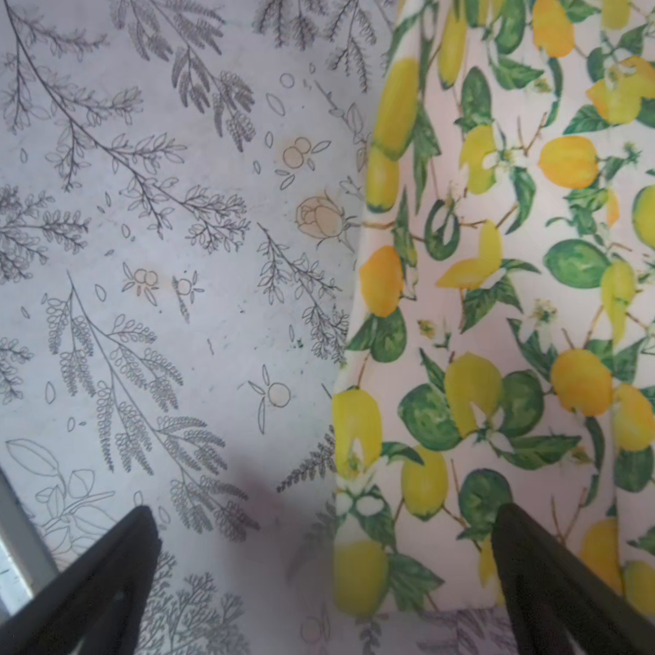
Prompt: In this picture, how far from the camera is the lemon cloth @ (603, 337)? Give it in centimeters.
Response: Approx. 14.2 centimeters

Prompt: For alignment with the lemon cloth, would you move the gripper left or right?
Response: Right

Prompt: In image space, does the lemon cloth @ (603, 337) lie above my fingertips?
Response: Yes

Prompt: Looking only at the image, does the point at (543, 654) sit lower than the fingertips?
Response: Yes

